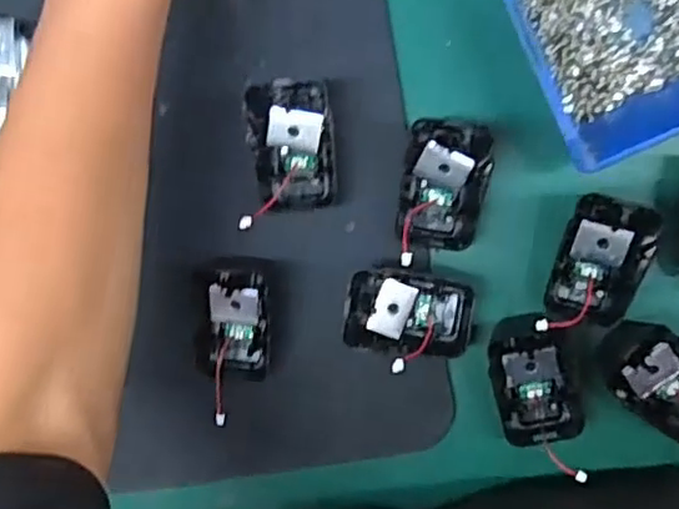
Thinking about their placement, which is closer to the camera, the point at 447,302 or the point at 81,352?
the point at 81,352

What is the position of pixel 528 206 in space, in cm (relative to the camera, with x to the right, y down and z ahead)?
(10.6, -2.7, 39.1)

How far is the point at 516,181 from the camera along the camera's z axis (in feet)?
1.286

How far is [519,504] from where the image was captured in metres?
0.368

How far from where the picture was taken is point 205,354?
392mm

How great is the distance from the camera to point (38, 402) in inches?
10.98

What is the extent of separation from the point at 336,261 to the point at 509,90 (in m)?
0.136

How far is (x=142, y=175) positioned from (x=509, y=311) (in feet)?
0.687

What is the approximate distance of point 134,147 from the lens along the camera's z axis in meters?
0.311

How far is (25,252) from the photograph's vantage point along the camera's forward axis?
27.5cm

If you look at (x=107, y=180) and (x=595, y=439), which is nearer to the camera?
(x=107, y=180)

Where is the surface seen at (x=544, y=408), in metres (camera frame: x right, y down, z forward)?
(0.113, 0.085, 0.384)

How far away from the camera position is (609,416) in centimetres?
38.9

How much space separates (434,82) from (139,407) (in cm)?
23.8

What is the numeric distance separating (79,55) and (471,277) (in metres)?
0.230

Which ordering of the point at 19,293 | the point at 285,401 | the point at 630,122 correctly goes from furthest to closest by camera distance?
the point at 285,401
the point at 630,122
the point at 19,293

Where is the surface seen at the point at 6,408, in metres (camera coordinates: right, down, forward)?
(-0.125, 0.058, 0.271)

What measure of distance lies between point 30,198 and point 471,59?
0.782 ft

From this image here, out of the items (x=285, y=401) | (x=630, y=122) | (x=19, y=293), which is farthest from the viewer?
(x=285, y=401)

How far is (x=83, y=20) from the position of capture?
0.948 feet

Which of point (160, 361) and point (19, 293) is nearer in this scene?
point (19, 293)

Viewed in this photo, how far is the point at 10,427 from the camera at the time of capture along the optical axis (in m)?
0.271

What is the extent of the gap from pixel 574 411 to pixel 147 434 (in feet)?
0.752
